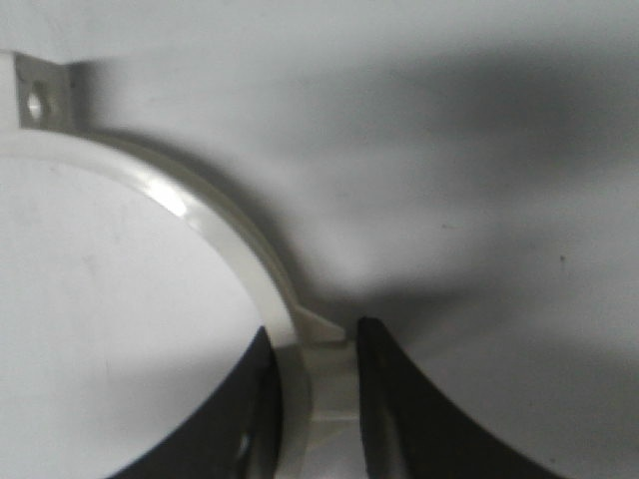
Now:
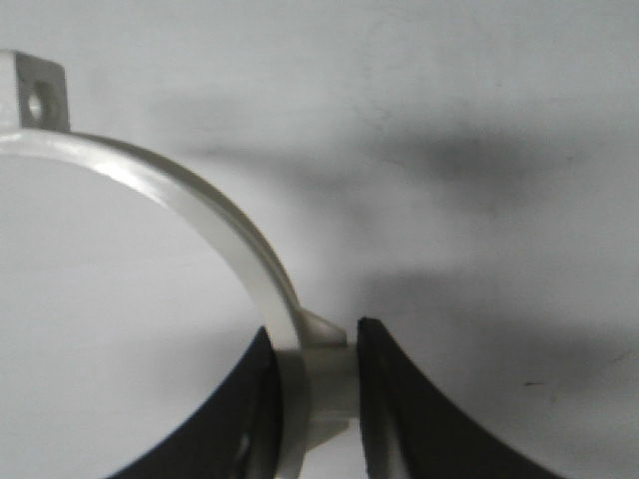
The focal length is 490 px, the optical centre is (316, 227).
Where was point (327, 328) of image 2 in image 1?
moved
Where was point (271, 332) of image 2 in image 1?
moved
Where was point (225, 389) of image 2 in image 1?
on the gripper
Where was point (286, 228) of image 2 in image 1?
out of view
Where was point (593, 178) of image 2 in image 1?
[274, 197]
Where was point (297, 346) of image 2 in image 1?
moved
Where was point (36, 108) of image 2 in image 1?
moved
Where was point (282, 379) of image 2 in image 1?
on the gripper
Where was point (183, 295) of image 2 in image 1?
out of view
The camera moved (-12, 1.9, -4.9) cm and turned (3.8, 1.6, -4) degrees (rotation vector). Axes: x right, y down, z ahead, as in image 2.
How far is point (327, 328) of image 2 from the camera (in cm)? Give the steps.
Same point in image 1: it moved, so can't triangulate
Depth ≈ 10.6 cm
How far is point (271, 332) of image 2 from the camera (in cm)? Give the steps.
Same point in image 1: it moved, so can't triangulate
Depth ≈ 10.0 cm
